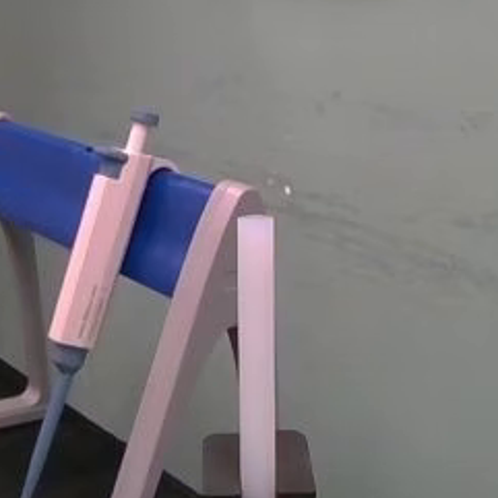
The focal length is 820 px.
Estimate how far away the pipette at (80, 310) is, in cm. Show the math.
Actual size ≈ 3.0 cm
Endpoints: (56, 302), (103, 318)
Apparent size = √((103 − 56)² + (318 − 302)²) = 50 px
Distance = focal length × actual size ÷ apparent size = 820 × 3.0 ÷ 50 = 49.2 cm
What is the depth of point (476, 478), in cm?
74.9
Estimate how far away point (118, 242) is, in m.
0.484
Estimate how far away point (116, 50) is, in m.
1.116
